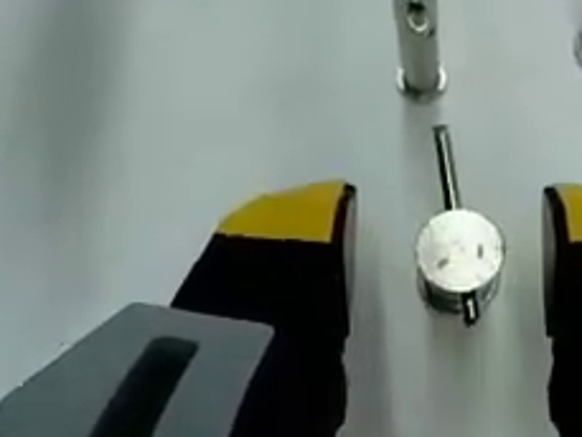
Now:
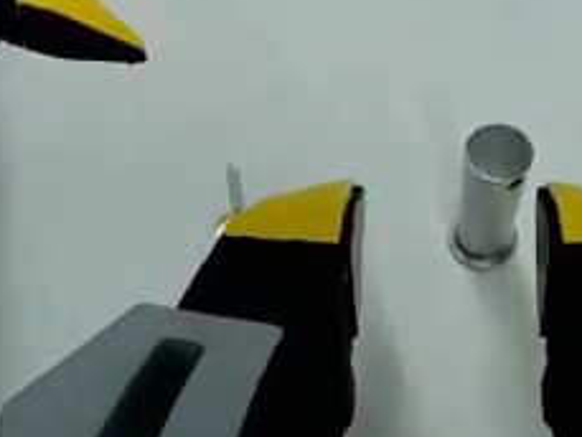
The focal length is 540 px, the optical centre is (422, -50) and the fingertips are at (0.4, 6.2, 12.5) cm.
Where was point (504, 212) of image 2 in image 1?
out of view
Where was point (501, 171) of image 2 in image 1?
out of view
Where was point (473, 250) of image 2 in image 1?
out of view
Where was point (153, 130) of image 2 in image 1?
out of view
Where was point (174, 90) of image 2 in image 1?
out of view
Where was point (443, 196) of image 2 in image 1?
[573, 3]
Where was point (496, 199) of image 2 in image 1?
out of view
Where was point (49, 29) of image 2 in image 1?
out of view
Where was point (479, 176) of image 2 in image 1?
out of view
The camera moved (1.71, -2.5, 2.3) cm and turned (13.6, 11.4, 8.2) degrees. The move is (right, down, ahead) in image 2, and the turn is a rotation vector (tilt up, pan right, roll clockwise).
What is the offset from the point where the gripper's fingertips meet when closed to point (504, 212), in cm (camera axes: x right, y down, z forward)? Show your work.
In image 1: out of view, so can't triangulate
Estimated depth ≈ 14.8 cm
Right of the camera ≈ 2.5 cm
Down from the camera ≈ 7.9 cm
From the fingertips = (right, down, depth) - fingertips = (2.5, 7.9, 14.8) - (0.4, 6.2, 12.5) = (2.1, 1.7, 2.3) cm
Between the fingers? no
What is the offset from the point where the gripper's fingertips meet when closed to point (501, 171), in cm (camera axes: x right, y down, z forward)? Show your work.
In image 1: out of view, so can't triangulate
Estimated depth ≈ 13.6 cm
Right of the camera ≈ 2.1 cm
Down from the camera ≈ 6.0 cm
From the fingertips = (right, down, depth) - fingertips = (2.1, 6.0, 13.6) - (0.4, 6.2, 12.5) = (1.7, -0.2, 1.1) cm
Between the fingers? maybe
